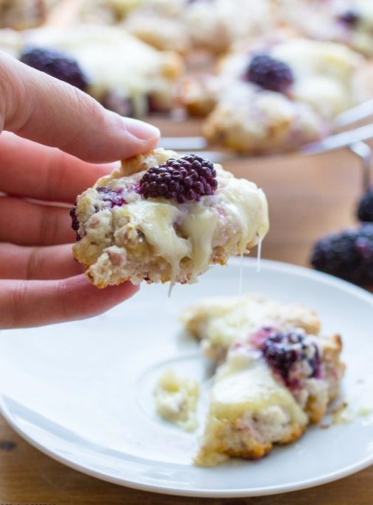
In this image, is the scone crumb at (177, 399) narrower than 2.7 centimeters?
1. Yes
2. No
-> 1
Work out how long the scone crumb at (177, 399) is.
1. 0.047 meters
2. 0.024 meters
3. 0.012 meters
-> 2
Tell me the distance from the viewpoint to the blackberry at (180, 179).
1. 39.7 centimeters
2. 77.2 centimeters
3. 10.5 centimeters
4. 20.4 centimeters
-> 1
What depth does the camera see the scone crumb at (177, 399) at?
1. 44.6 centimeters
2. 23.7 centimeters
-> 1
